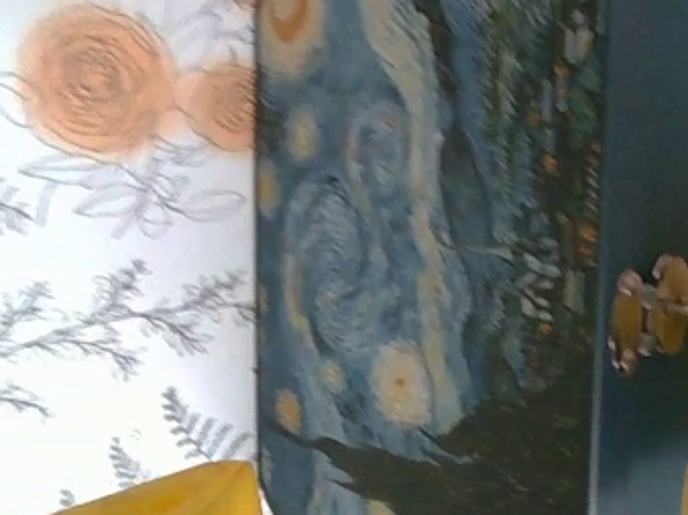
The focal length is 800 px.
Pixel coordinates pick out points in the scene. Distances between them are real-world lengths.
* **the spot at pixel (585, 165) → the spot at pixel (285, 493) length:** 6.0 inches
* **farther from lens, the spot at pixel (686, 322) or the spot at pixel (585, 165):** the spot at pixel (686, 322)
* **the spot at pixel (577, 355) depth estimate:** 6.4 inches
* **the spot at pixel (503, 255) observed depth:** 6.9 inches
